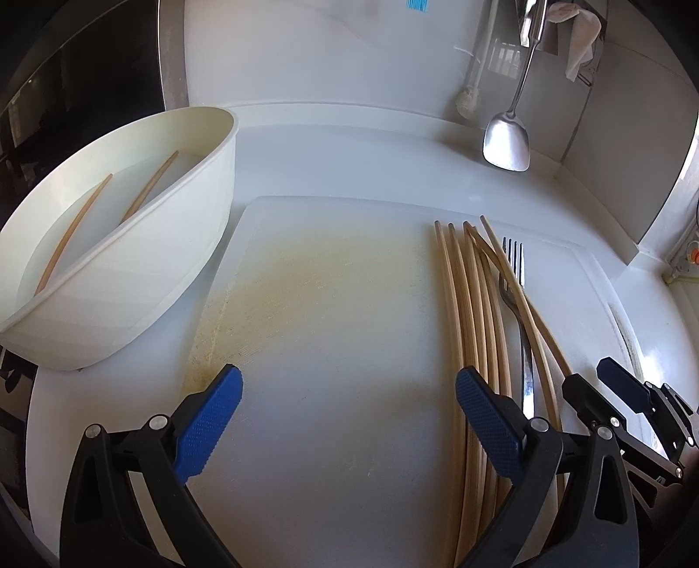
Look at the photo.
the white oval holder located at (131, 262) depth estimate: 9.0 centimeters.
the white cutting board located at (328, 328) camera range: 13.8 centimeters.
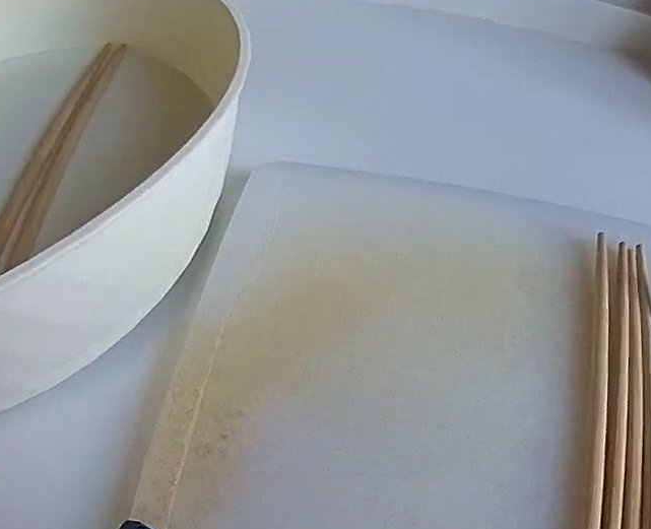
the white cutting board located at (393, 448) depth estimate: 20.6 centimeters.
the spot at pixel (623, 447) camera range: 20.1 centimeters.
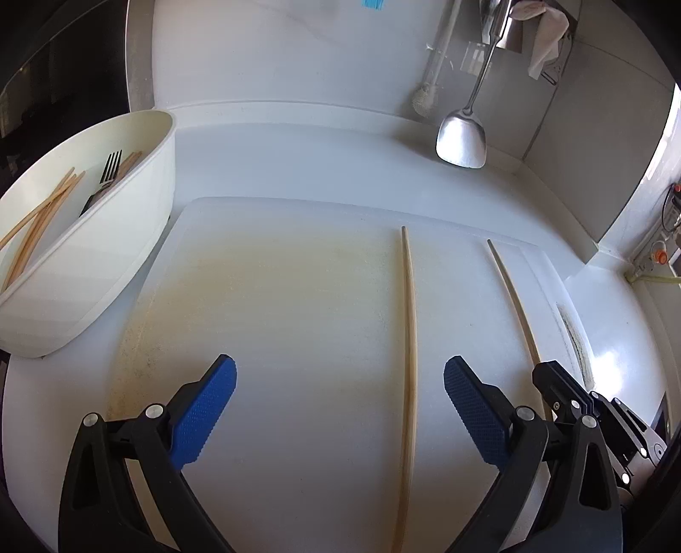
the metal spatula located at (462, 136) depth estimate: 32.4 centimeters.
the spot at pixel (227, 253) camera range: 16.5 centimeters.
